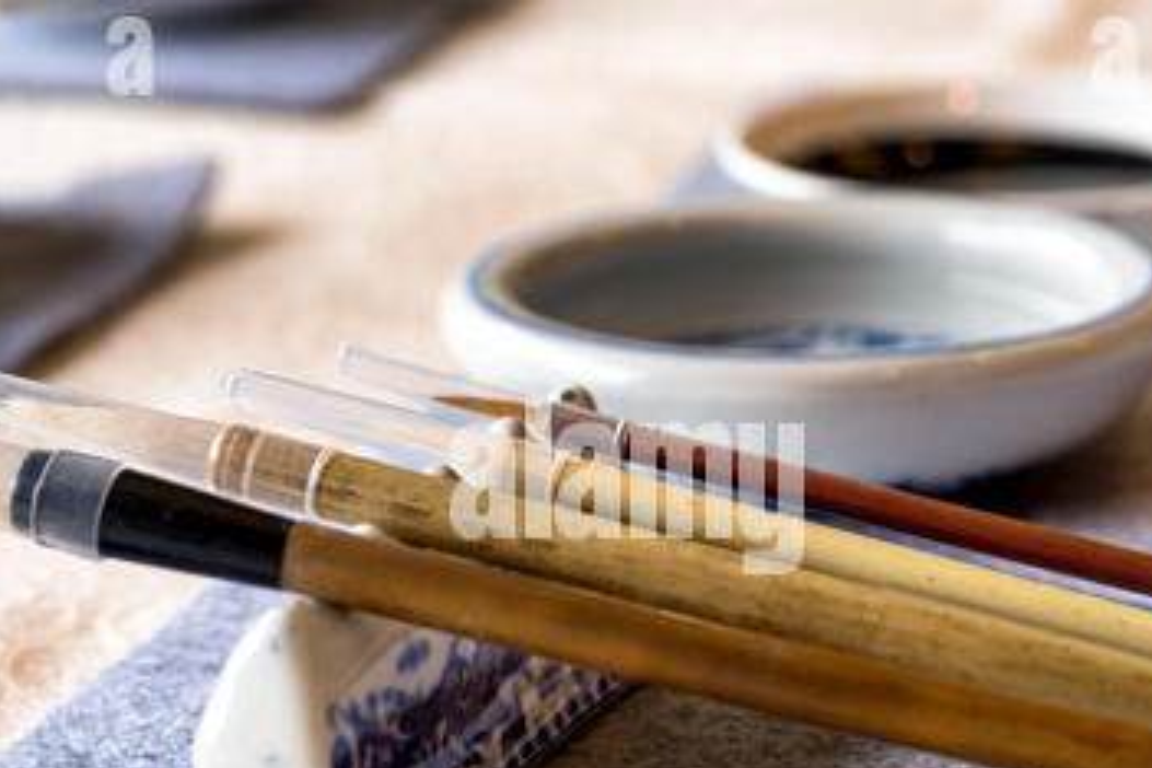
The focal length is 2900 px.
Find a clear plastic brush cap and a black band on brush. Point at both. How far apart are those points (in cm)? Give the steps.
Clear plastic brush cap: at (77, 418), depth ≈ 29.9 cm
Black band on brush: at (146, 520), depth ≈ 28.1 cm
Difference across the image ≈ 1.5 cm
Depth difference = 29.9 - 28.1 = 1.8 cm
Straight-line distance = √(difference across the image² + depth difference²) = √(1.5² + 1.8²) = 2.3 cm
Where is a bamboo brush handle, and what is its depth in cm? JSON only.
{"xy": [822, 546], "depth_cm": 29.8}
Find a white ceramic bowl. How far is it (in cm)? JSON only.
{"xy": [838, 326], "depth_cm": 42.3}
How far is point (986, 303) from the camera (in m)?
0.420
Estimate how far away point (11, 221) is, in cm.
54.7
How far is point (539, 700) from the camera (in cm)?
31.5
